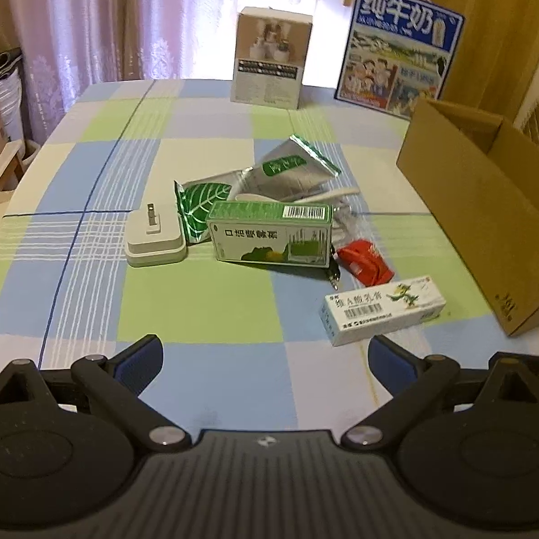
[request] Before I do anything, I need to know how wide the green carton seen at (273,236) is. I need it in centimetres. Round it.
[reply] Somewhere near 6 centimetres.
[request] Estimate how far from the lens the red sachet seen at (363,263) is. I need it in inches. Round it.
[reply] Looks like 13 inches.
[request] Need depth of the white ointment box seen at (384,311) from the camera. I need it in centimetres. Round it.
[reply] About 28 centimetres.
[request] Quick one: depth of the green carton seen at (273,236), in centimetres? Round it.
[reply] About 30 centimetres from the camera.
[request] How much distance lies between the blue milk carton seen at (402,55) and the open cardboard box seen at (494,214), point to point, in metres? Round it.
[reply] About 0.43 metres.
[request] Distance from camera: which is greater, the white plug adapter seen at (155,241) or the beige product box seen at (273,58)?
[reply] That would be the beige product box.
